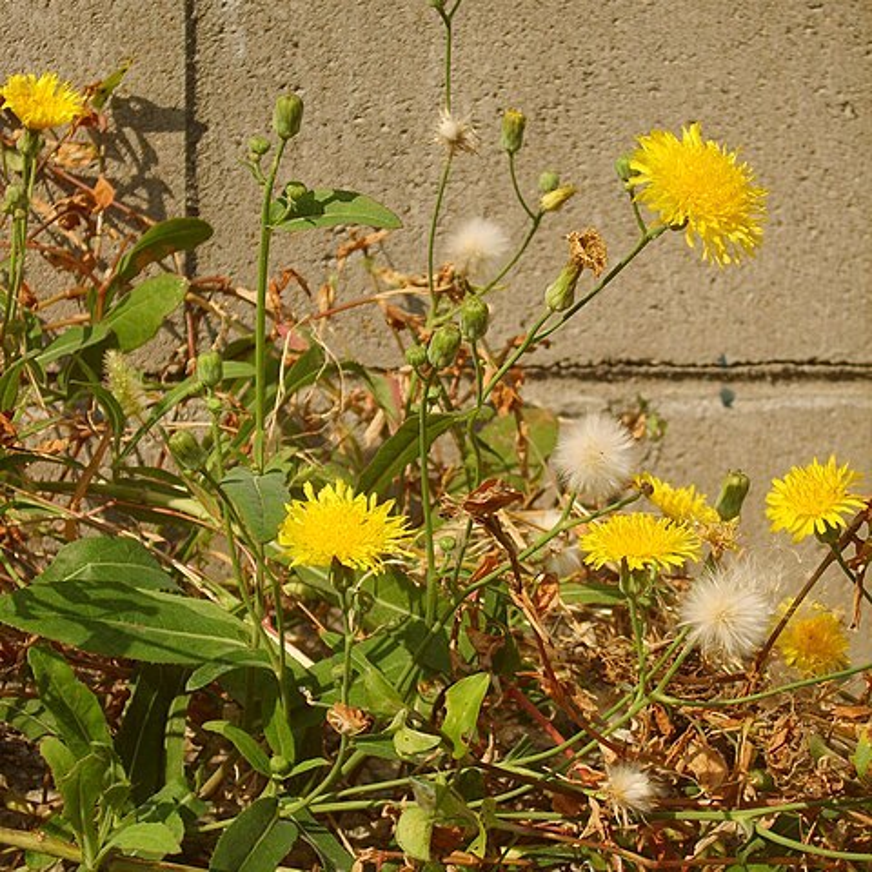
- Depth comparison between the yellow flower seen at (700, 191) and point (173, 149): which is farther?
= point (173, 149)
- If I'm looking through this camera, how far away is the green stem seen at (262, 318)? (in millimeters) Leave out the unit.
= 728
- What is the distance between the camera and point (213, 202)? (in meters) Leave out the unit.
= 0.893
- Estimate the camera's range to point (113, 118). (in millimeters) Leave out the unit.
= 885
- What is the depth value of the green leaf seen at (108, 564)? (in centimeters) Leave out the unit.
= 72.4
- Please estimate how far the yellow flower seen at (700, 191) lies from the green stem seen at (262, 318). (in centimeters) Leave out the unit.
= 14.3
